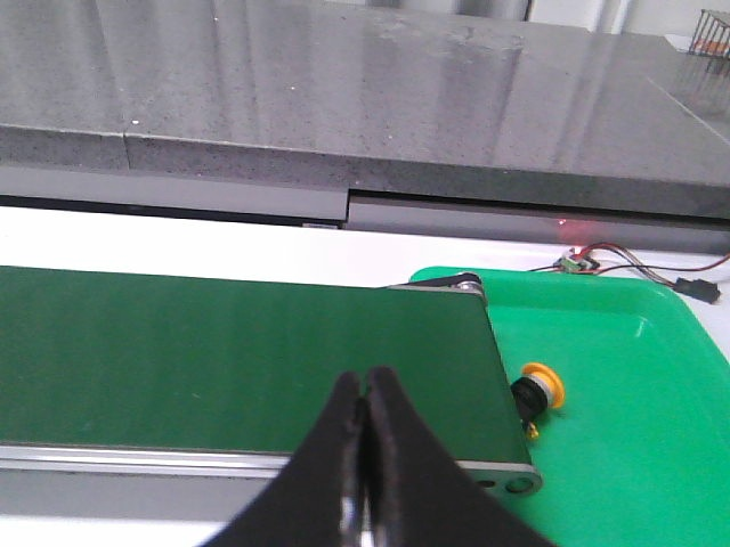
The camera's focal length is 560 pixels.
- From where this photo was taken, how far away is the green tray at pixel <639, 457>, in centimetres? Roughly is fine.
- 41 centimetres
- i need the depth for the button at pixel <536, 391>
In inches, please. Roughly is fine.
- 16 inches
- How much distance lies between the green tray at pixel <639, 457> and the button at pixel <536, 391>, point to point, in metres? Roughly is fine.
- 0.09 metres
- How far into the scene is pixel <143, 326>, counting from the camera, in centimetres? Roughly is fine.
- 38 centimetres
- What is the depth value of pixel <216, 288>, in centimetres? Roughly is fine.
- 42 centimetres
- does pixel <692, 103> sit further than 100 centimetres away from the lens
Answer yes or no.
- no
